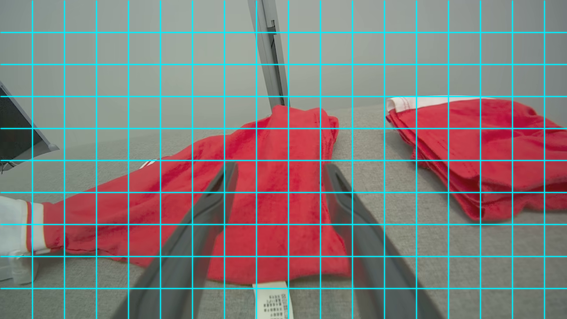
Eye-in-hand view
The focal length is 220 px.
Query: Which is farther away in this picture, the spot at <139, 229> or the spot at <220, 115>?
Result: the spot at <220, 115>
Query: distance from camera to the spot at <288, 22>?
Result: 0.557 metres
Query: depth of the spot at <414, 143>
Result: 0.215 metres
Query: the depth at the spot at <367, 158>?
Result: 0.247 metres
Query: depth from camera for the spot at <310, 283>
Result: 0.149 metres
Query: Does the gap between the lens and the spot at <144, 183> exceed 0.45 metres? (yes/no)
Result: no
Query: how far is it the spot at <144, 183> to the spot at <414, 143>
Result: 0.284 metres
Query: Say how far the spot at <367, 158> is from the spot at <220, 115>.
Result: 0.586 metres
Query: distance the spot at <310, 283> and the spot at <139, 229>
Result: 0.155 metres
